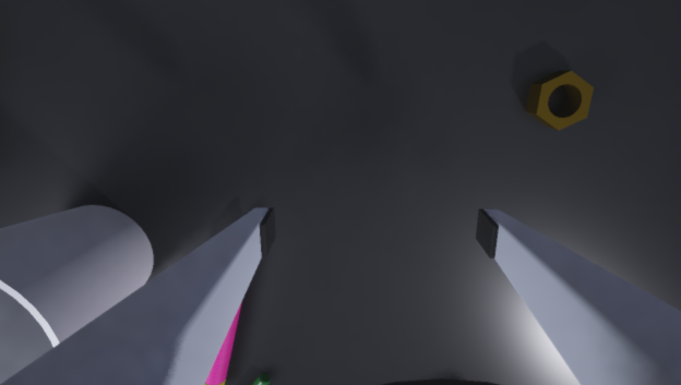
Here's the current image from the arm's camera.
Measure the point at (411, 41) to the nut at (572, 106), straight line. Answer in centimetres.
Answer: 9.0 cm.
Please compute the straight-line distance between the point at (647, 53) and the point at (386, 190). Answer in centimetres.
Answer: 15.3 cm.
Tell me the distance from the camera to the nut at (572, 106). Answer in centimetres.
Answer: 19.2 cm.
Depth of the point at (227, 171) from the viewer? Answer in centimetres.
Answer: 22.2 cm.
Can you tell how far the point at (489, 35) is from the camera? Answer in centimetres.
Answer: 19.0 cm.
